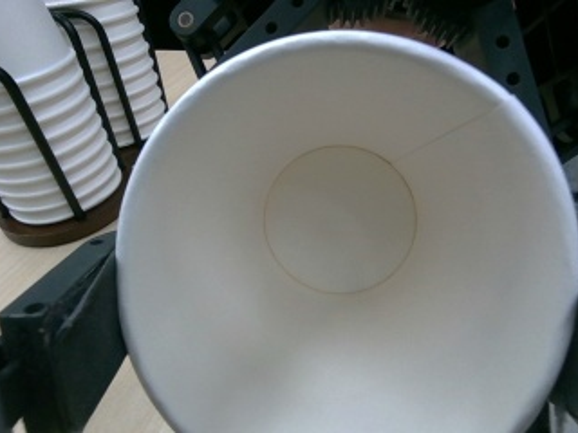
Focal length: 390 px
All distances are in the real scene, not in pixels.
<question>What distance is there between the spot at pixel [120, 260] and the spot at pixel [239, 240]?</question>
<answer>roughly 3.0 cm</answer>
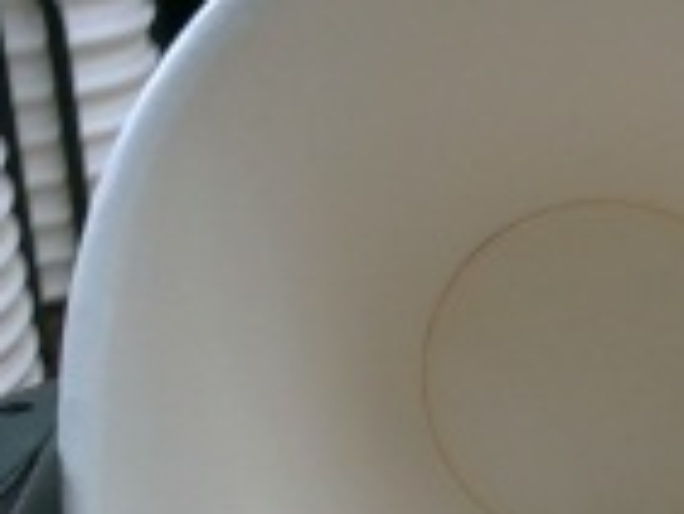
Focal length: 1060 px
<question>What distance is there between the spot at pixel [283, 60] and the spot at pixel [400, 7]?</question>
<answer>roughly 1.0 cm</answer>
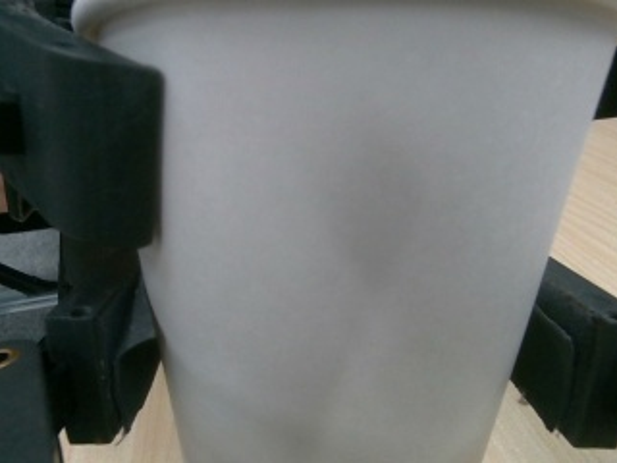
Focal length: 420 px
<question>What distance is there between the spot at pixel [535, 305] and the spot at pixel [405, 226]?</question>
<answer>roughly 4.2 cm</answer>
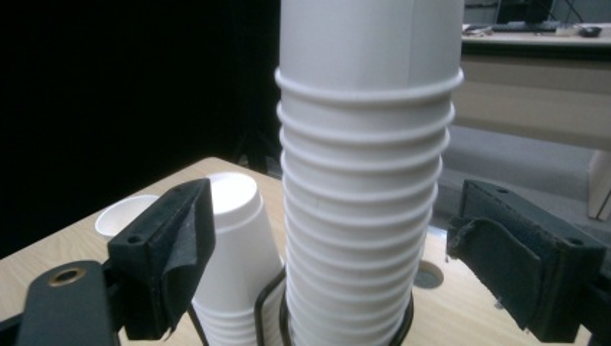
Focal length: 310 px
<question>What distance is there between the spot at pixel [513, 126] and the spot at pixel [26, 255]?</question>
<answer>roughly 174.9 cm</answer>
